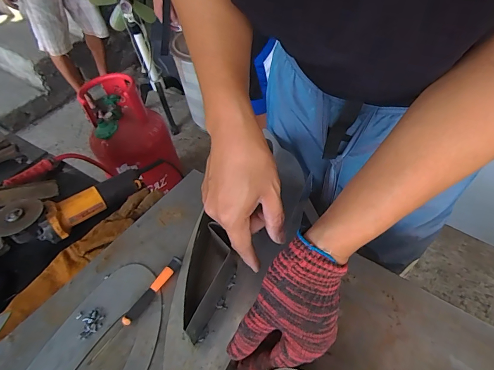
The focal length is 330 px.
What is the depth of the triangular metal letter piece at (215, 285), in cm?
40.2
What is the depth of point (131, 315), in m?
0.394
